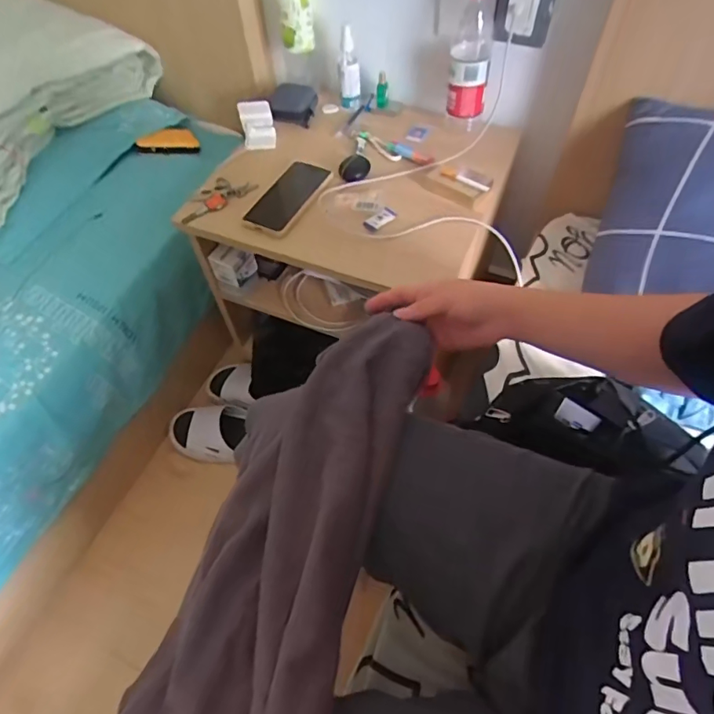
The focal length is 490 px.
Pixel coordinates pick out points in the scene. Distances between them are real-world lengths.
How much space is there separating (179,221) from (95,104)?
0.370 m

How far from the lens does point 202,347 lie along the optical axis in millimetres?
1075

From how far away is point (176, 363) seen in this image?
1053 millimetres

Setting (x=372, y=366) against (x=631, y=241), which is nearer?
(x=372, y=366)

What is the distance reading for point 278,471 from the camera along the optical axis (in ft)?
1.433

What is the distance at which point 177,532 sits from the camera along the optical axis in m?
0.958

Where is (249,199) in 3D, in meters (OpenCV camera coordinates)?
(-0.172, -0.252, 0.789)

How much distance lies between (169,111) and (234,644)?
104.2 cm

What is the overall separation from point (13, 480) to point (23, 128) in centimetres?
60.2

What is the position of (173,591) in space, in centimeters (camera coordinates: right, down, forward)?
(-33.6, 42.9, 90.1)

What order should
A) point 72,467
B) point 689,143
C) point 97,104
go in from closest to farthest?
point 689,143
point 72,467
point 97,104

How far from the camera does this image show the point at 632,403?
596mm

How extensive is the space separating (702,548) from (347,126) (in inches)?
32.88

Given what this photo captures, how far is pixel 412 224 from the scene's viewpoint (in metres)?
0.748

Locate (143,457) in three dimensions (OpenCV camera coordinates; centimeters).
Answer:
(-44.2, 20.9, 102.2)

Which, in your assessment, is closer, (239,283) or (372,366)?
(372,366)

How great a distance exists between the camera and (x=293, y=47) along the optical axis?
0.860m

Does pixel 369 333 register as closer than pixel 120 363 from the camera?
Yes

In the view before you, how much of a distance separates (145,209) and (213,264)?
0.190 metres

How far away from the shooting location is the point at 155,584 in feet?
2.965

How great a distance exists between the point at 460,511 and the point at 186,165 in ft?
2.863

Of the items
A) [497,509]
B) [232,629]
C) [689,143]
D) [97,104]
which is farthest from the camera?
[97,104]

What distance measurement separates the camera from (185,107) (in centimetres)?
109.5
